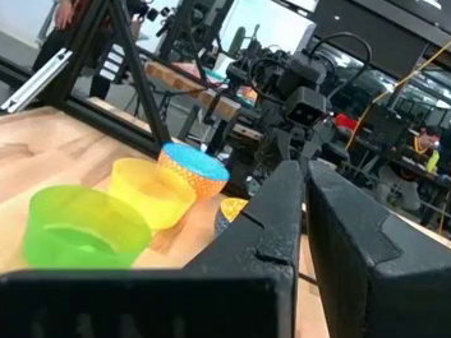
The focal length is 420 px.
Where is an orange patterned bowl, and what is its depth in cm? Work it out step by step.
Position in the image: (184, 160)
Endpoints: (166, 144), (220, 189)
Span in pixels = √((220 − 166)² + (189 − 144)²) = 70 px
Physical span ≈ 11.7 cm
Distance from the camera = focal length × physical span / span in pixels = 420 × 11.7 / 70 = 70.2 cm
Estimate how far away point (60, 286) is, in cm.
3.4
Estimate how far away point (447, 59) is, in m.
4.456
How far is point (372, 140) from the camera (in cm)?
459.5
